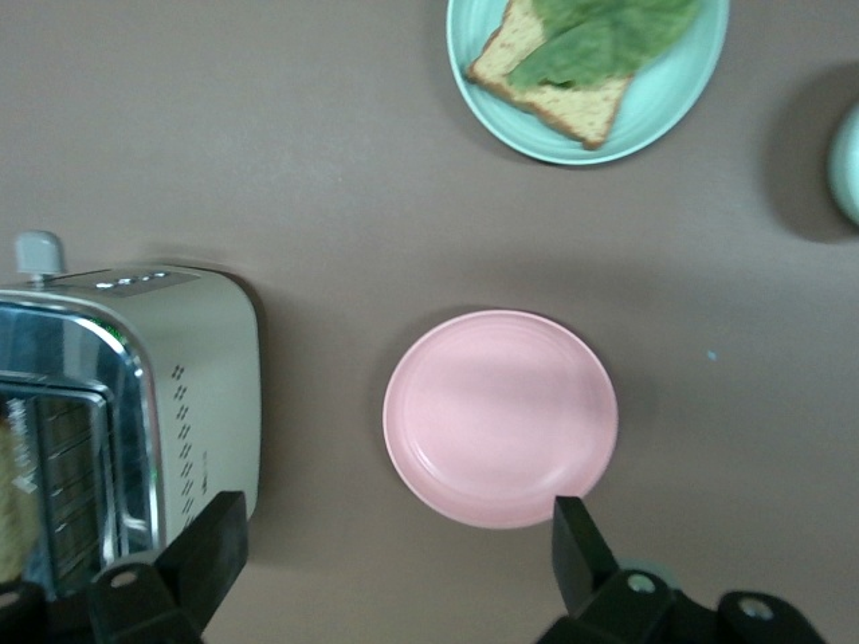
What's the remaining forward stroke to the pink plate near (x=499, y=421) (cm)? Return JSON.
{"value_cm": 30}

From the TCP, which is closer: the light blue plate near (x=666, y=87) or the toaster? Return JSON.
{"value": "toaster"}

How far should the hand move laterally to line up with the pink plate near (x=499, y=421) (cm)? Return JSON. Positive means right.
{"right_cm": 7}

